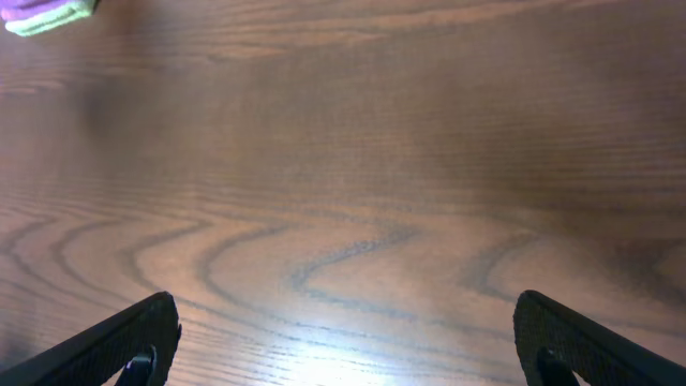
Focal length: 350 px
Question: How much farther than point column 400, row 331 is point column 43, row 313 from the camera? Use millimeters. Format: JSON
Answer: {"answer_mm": 122}

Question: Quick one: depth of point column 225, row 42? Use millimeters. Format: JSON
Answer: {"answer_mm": 383}

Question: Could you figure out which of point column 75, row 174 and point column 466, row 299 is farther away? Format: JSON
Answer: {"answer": "point column 75, row 174"}

